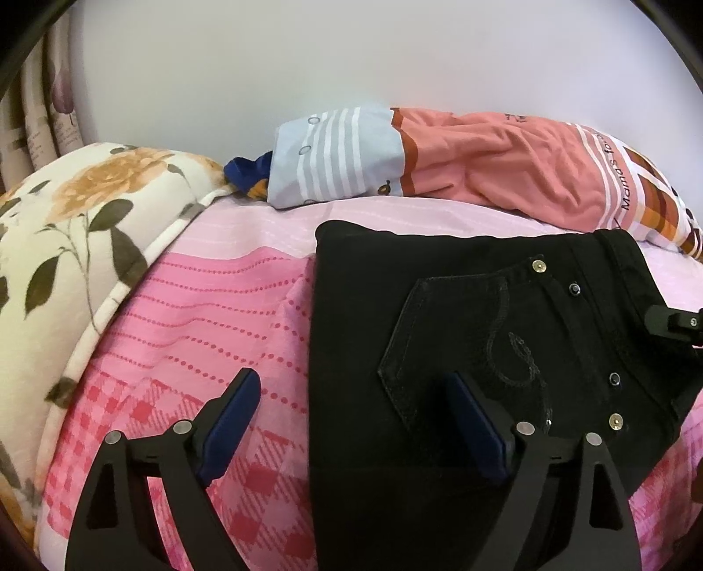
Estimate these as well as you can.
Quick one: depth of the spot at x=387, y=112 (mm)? 305 millimeters
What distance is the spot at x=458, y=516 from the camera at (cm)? 7.0 centimeters
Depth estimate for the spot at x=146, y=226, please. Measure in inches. 7.8 inches
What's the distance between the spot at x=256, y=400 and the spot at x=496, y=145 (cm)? 32.2 centimeters
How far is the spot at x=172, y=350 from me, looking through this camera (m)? 0.150 meters
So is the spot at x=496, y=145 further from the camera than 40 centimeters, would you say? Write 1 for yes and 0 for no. 0
